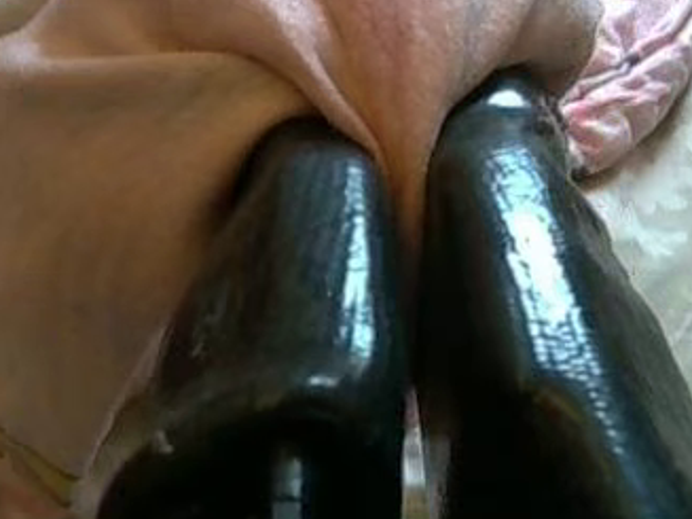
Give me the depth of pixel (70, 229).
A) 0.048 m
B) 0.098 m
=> B
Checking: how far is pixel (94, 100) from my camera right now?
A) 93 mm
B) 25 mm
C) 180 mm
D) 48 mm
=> A
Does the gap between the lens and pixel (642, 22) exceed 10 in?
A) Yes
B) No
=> A
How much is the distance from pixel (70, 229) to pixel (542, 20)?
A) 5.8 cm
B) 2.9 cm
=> A
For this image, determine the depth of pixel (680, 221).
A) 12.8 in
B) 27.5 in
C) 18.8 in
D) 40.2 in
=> C
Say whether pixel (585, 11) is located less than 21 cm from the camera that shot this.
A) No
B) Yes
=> B
